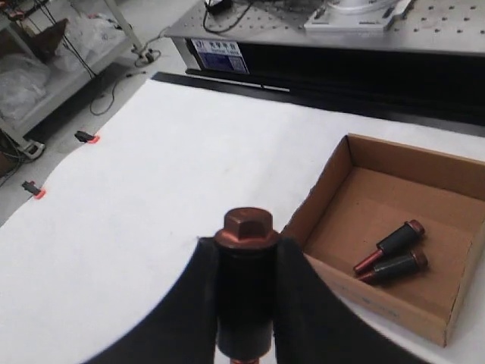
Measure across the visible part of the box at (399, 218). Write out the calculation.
Physical size ≈ 15.7 cm
Endpoints: (357, 302), (434, 151)
Size in pixels = √((434 − 357)² + (302 − 151)²) = 169 px
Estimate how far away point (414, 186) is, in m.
0.388
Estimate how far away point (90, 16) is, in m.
2.559
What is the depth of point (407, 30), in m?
0.469
